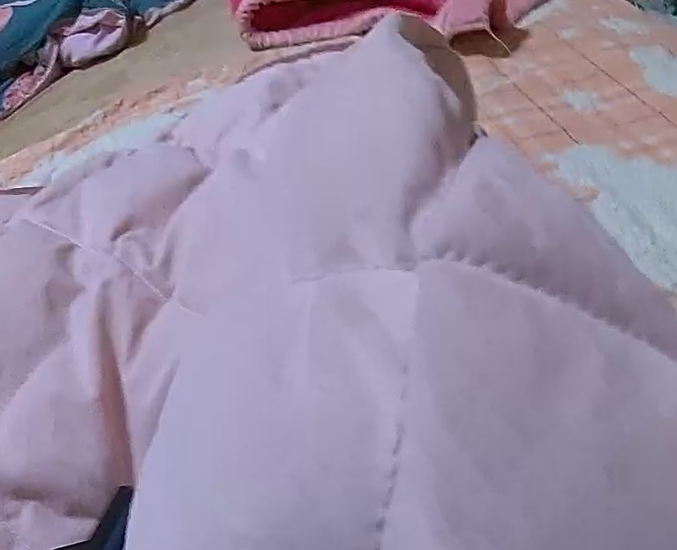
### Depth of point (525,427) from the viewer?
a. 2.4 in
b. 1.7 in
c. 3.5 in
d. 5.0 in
a.

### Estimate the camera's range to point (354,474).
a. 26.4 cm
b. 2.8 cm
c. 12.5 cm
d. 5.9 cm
d.

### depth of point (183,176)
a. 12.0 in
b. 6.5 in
b.

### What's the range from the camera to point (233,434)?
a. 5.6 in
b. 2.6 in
b.

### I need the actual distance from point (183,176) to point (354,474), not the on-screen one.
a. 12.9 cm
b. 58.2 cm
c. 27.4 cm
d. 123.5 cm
a.

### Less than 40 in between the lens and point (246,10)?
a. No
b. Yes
b.

